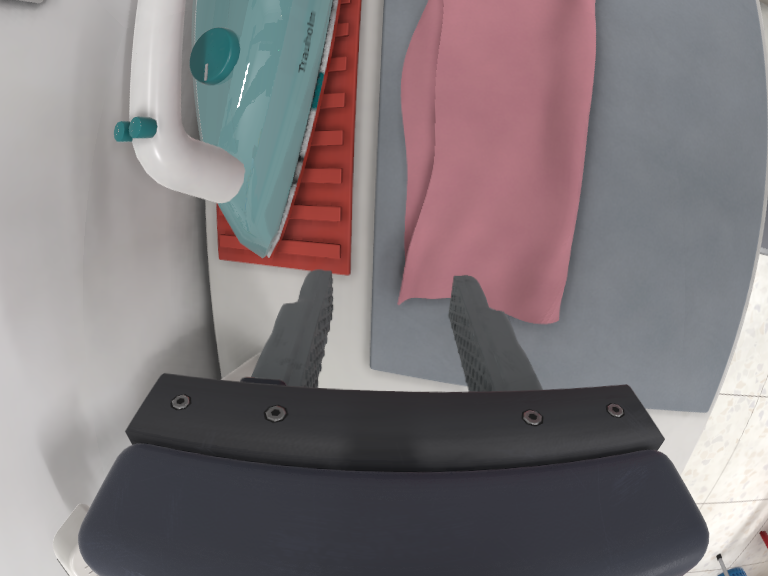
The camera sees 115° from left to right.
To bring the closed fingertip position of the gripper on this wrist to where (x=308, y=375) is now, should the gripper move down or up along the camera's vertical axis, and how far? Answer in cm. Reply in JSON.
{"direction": "down", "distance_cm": 2.2}

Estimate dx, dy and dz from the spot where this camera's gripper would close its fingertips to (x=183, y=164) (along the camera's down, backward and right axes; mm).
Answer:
(-72, -25, -117)

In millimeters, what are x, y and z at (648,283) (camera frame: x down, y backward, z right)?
(-3, -233, 192)

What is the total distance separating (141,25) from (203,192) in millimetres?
112

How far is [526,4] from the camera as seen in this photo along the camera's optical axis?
0.205m

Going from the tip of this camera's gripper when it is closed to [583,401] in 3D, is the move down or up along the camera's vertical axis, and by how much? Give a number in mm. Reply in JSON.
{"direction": "down", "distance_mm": 23}

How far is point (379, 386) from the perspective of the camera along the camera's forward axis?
0.333 metres

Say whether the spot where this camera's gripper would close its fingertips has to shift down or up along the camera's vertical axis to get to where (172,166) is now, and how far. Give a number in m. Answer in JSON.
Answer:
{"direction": "up", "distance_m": 0.070}

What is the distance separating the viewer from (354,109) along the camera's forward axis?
0.888 feet

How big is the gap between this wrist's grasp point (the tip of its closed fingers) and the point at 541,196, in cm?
14.1

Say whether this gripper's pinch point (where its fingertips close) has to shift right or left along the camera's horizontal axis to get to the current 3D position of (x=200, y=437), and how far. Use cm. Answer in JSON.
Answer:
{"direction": "left", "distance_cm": 3.7}

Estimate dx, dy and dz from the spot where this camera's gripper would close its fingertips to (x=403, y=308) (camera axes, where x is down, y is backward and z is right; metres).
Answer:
(0.014, -0.134, 0.012)

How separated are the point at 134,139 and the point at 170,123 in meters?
0.023

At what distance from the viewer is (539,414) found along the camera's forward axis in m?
0.070

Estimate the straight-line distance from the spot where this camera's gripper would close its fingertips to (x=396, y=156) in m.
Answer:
0.142

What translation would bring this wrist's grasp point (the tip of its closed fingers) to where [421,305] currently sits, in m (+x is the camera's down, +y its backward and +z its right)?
(0.011, -0.128, 0.025)

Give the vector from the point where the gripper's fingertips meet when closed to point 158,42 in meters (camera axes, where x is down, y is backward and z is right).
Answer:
(-0.133, 0.014, -0.123)

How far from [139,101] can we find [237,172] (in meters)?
0.084

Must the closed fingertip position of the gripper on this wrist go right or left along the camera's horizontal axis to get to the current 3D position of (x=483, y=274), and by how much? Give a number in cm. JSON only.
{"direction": "right", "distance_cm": 6.7}

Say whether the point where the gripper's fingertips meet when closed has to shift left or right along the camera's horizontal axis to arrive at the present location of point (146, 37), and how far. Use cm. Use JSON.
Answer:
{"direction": "left", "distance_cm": 13.0}
